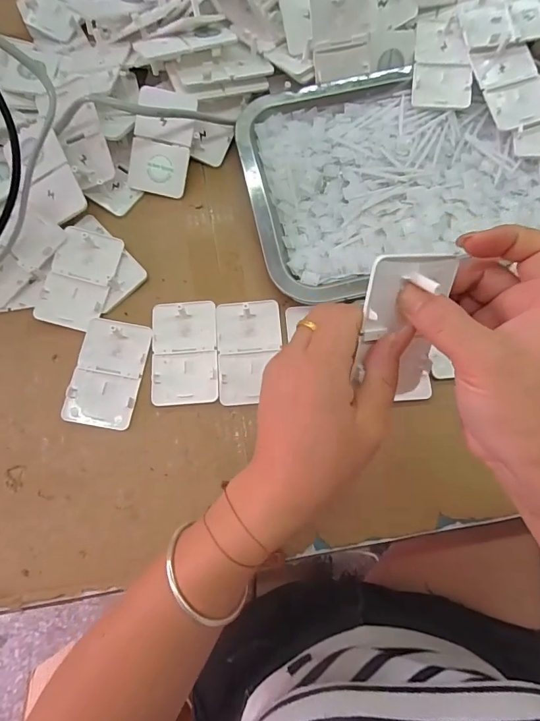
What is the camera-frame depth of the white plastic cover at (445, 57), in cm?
38.1
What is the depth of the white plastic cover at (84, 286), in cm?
35.0
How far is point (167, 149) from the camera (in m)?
0.365
